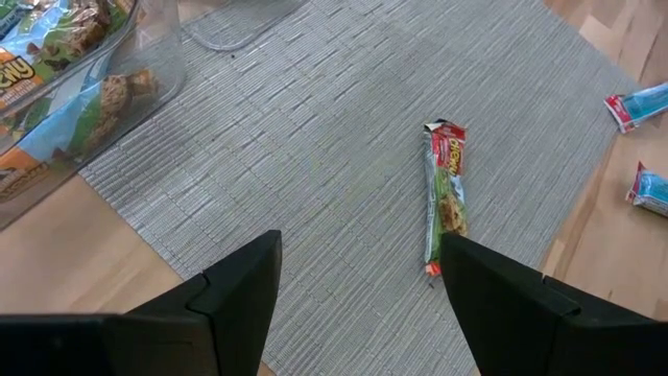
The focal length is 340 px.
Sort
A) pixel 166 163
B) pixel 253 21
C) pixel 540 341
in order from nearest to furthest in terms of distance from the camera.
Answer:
pixel 540 341, pixel 166 163, pixel 253 21

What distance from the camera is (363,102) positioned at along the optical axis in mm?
323

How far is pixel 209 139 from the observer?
28.0 centimetres

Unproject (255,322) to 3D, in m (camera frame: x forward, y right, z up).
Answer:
(0.081, -0.020, -0.031)

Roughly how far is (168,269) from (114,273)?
3.5cm

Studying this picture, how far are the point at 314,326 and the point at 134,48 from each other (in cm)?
25.8

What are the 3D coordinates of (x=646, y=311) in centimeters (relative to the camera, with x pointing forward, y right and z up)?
(31.1, 28.8, -11.2)

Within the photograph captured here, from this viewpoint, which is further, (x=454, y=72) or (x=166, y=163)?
(x=454, y=72)

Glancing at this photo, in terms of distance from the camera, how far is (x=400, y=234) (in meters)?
0.286

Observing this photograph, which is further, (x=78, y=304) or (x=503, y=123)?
(x=503, y=123)

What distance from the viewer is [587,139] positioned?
0.369 meters

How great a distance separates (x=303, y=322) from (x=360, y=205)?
0.339 ft

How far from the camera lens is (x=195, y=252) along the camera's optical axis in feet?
0.819

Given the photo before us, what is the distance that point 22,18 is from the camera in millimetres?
242

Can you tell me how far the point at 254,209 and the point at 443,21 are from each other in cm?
30.3

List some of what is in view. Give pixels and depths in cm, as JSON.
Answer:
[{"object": "grey mat", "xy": [314, 157], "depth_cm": 29.3}, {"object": "tan-green bar", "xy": [446, 198], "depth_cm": 28.6}]

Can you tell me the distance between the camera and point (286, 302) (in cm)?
25.1

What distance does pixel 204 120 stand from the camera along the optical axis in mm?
285
